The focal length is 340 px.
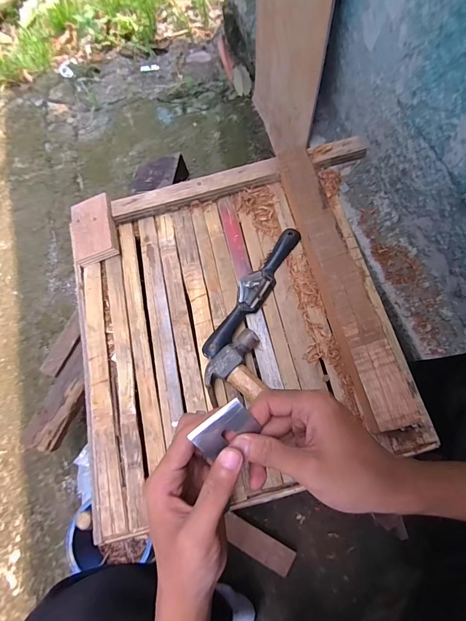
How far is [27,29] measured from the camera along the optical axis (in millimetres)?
1491

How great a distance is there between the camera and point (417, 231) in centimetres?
66.8

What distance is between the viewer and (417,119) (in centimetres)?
56.0

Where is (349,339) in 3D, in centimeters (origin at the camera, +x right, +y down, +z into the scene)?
(12.0, 3.1, 33.4)

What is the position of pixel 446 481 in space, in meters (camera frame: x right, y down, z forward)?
(0.144, 0.115, 0.204)

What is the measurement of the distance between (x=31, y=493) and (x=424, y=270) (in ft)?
3.20

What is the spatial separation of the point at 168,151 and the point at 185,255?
76.9 centimetres

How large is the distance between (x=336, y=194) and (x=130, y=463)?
431mm

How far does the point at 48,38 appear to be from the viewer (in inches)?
56.59

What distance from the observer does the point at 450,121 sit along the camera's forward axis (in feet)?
1.61

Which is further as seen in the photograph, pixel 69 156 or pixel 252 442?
pixel 69 156

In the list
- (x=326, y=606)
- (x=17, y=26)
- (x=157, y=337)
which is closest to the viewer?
(x=157, y=337)

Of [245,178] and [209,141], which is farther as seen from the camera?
[209,141]

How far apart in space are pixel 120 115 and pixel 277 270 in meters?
1.06

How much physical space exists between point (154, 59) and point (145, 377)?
4.318 ft

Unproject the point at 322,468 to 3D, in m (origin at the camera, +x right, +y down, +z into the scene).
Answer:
(0.059, 0.104, 0.207)

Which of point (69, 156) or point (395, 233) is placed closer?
point (395, 233)

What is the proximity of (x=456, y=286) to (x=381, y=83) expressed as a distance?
400mm

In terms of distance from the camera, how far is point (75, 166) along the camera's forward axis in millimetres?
1154

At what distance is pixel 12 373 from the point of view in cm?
89.8

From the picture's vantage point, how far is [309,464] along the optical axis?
0.21 metres

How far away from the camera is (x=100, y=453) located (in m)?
0.39

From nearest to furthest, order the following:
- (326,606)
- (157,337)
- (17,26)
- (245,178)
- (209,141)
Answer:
(157,337) < (245,178) < (326,606) < (209,141) < (17,26)
